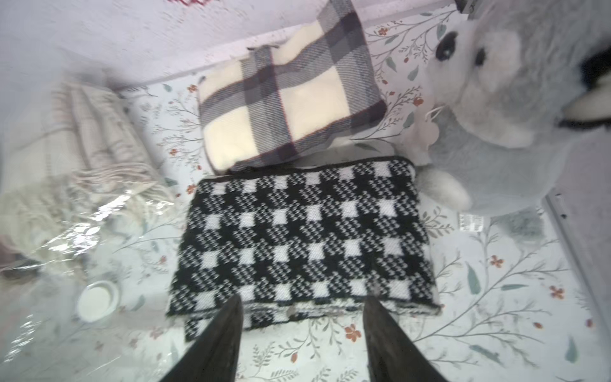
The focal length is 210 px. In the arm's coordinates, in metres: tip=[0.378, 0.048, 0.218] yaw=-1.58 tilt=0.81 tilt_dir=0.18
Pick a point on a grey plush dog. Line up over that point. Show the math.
Grey plush dog: pixel (496, 98)
Where the gripper would land: (329, 284)
Error right in the image ≈ 0.124 m
Error up in the image ≈ 0.117 m
Image right, in the arm's axes = (cos(yaw), sin(yaw)) = (cos(-1.58), sin(-1.58)) = (-0.009, -1.000)
Image up, in the arm's axes = (-sin(yaw), cos(yaw)) = (1.000, -0.009)
Move = error right × image right + error up × image up = 0.124 × (-0.009, -1.000) + 0.117 × (1.000, -0.009) = (0.116, -0.125) m
New position = tip + move = (0.378, 0.048) + (0.116, -0.125) = (0.494, -0.077) m
Length of the move = √(0.116² + (-0.125)²) = 0.171 m
Lined up to begin with (within 0.02 m)? 0.171 ≥ 0.02, so no
